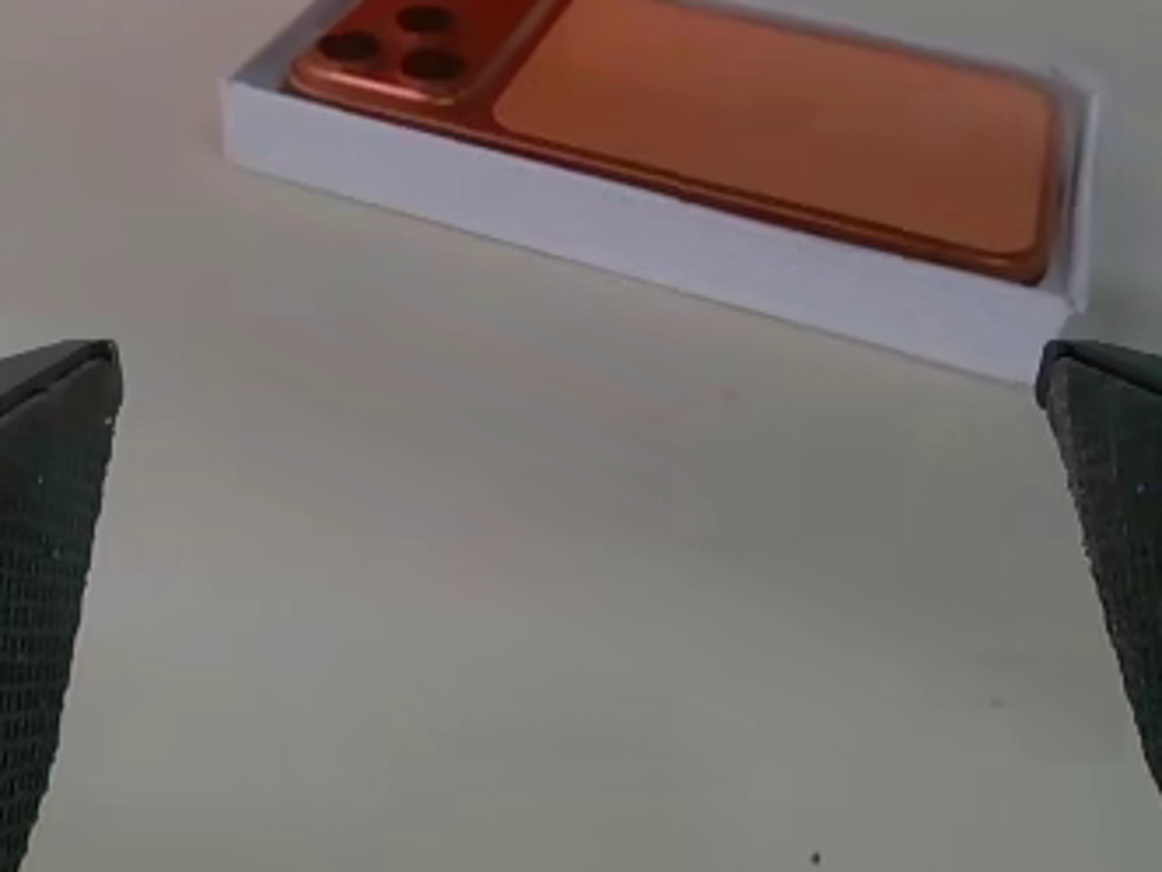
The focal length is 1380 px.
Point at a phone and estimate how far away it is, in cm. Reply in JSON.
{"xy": [855, 138], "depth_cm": 28.3}
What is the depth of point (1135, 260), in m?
0.288
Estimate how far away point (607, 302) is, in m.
0.269
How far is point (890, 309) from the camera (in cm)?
25.8
